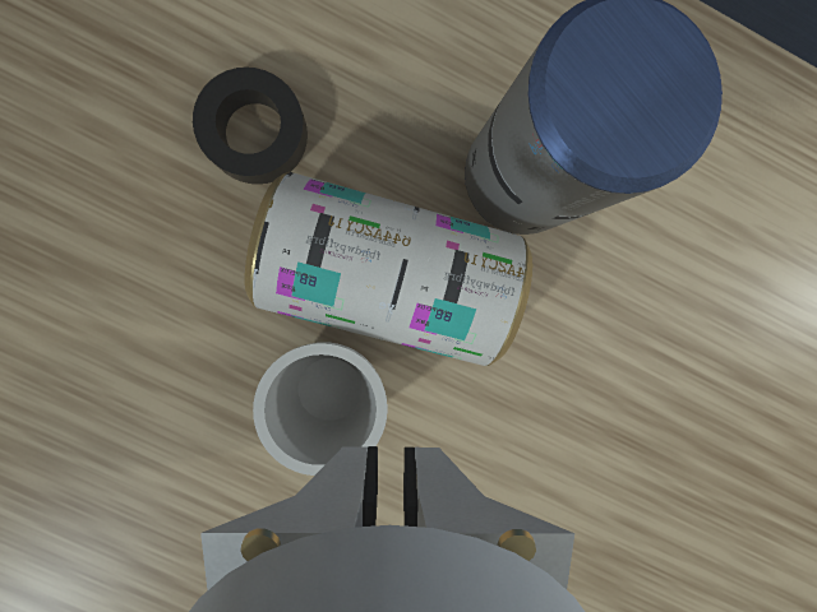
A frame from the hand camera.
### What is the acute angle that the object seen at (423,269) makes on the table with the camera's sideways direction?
approx. 15 deg

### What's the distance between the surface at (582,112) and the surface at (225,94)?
approx. 178 mm

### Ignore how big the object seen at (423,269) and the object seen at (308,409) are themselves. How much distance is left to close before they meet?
approx. 7 mm

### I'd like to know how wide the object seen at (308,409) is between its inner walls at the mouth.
approx. 49 mm

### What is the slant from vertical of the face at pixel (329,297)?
approx. 54 deg

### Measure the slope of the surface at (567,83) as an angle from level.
approx. 0 deg

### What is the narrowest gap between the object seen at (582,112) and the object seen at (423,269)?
approx. 6 mm

